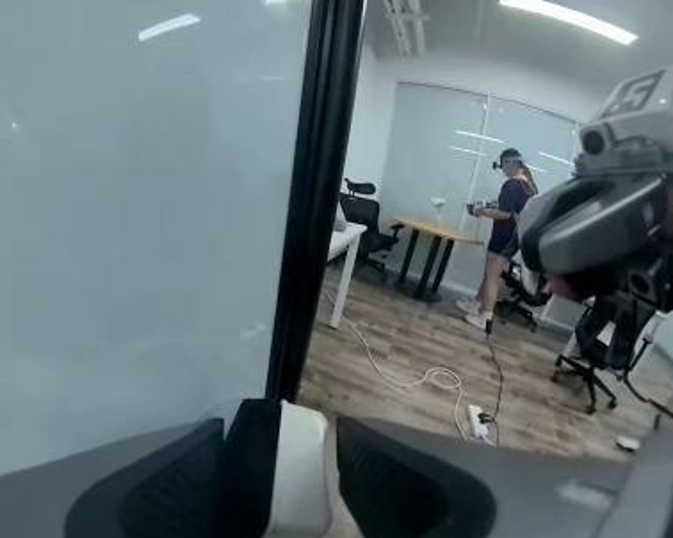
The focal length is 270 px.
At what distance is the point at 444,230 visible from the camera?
287.0cm

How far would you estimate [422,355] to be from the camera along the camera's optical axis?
6.305 ft

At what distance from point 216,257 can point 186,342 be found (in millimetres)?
34

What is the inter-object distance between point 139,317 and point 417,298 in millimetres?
2977

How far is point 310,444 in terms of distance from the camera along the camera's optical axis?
89 mm

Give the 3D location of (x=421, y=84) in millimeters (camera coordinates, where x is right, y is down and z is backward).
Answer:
(1107, -2220, -3005)

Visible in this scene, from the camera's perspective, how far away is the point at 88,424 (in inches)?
1.86

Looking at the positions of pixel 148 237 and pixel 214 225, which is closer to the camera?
pixel 148 237

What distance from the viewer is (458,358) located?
1978mm

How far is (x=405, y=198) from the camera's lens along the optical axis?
11.199 feet

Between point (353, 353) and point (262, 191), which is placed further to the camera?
point (353, 353)

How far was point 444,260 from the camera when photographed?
10.210 ft

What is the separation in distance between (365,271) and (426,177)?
1373 mm

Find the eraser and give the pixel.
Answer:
(285, 494)

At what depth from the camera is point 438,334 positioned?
2.27 meters

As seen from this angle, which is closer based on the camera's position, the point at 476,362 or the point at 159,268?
the point at 159,268

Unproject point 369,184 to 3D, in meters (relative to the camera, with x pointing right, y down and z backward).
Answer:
(0.352, -0.865, -2.769)

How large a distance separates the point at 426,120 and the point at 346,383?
122.84 inches
